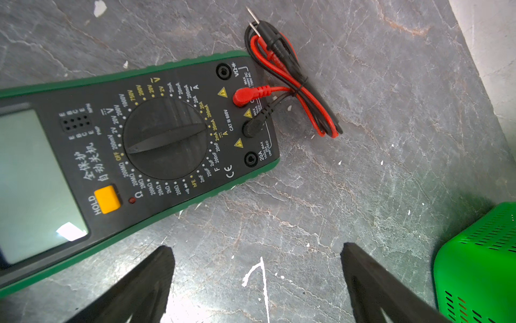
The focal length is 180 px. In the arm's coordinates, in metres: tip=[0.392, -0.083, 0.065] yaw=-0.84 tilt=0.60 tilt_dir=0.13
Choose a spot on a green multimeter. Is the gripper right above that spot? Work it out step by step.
Green multimeter: pixel (156, 140)
Where the gripper would land: (234, 223)
Gap right in the picture ≈ -0.051 m
Gap up in the picture ≈ 0.059 m
Picture right, in the arm's axes = (cos(yaw), sin(yaw)) = (cos(-0.84), sin(-0.84)) = (0.667, -0.745)
Picture up, in the arm's axes = (-sin(yaw), cos(yaw)) = (0.745, 0.667)
Move = gap right × picture right + gap up × picture up = -0.051 × (0.667, -0.745) + 0.059 × (0.745, 0.667) = (0.010, 0.077) m
Goal = tip + move = (0.392, -0.083) + (0.010, 0.077) = (0.402, -0.006) m
Length of the move = √(0.010² + 0.077²) = 0.078 m
Lined up (within 0.02 m)? 0.078 ≥ 0.02, so no
